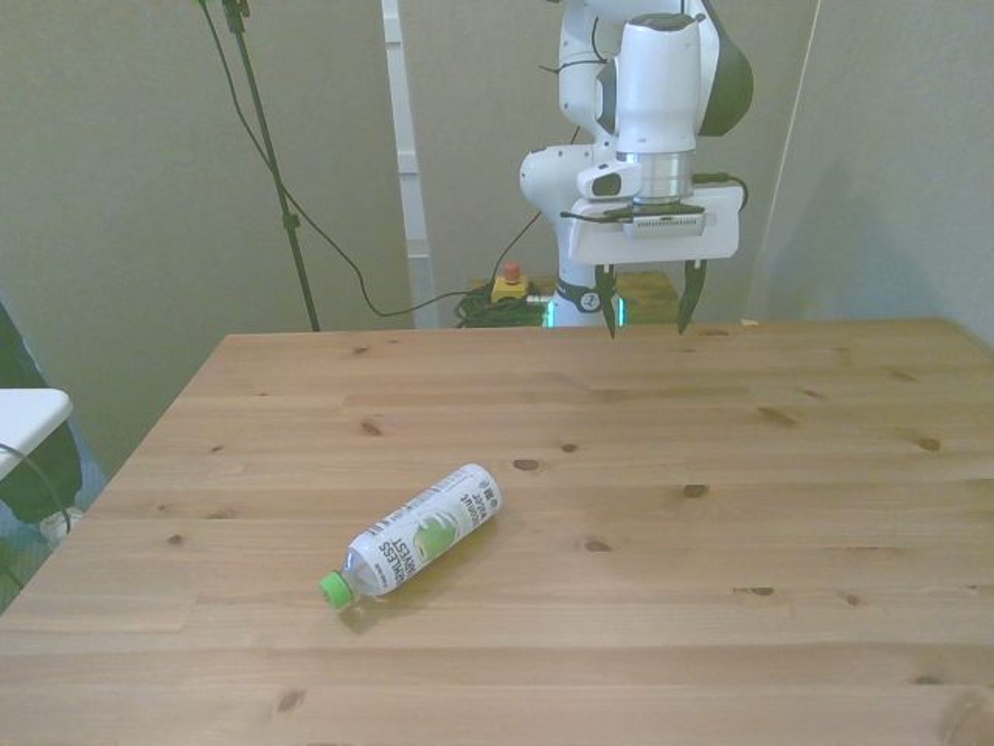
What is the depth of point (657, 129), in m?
0.626
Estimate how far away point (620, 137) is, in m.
0.661
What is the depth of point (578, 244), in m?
0.700
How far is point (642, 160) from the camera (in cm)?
64.1
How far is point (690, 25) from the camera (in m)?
0.599
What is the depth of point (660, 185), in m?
0.646
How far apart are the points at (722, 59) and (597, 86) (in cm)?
14.3
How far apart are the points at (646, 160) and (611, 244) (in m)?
0.101
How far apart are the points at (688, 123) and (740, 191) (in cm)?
10.8
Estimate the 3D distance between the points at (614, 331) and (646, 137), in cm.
23.0
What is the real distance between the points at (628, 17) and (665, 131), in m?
0.291
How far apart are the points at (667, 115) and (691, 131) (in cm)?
4.0
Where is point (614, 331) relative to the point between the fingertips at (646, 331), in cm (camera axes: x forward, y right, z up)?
-1.0, -4.3, -0.1
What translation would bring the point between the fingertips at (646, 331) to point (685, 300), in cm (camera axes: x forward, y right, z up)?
-3.0, 4.0, 3.6
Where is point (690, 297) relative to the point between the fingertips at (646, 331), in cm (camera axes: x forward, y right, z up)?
-3.2, 4.5, 3.9
